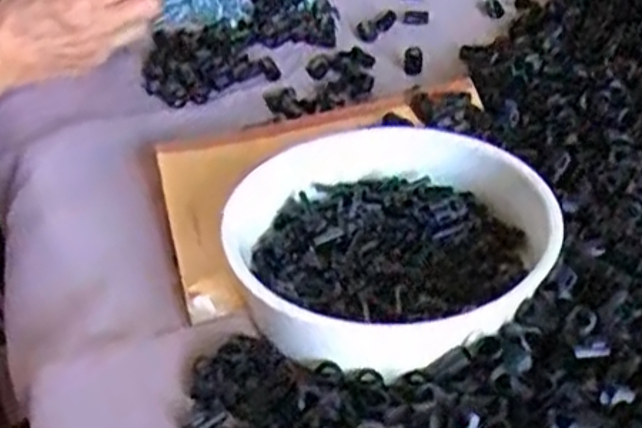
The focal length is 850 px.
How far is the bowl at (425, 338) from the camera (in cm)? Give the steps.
Edges: (221, 239), (563, 239)
Actual size ≈ 17.7 cm
Size in pixels = 563 - 221 = 342 px
Distance from the camera = focal length × actual size / size in pixels = 850 × 17.7 / 342 = 44.0 cm
